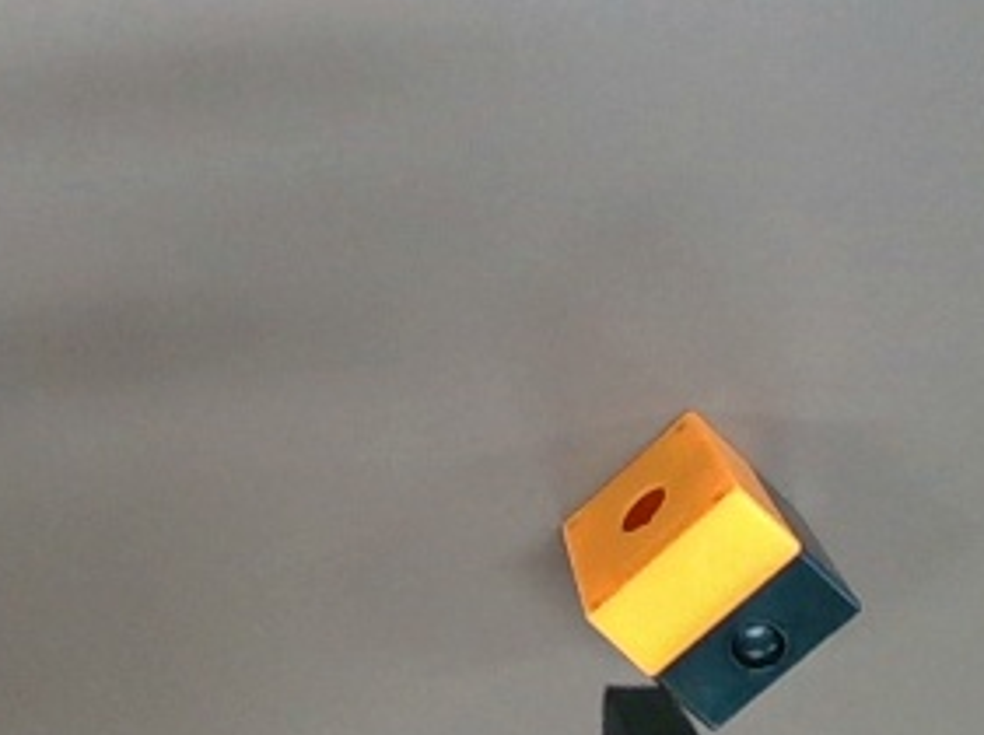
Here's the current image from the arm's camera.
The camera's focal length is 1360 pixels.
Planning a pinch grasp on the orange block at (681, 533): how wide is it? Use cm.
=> 7.8 centimetres
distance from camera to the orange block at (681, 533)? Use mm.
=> 471 millimetres
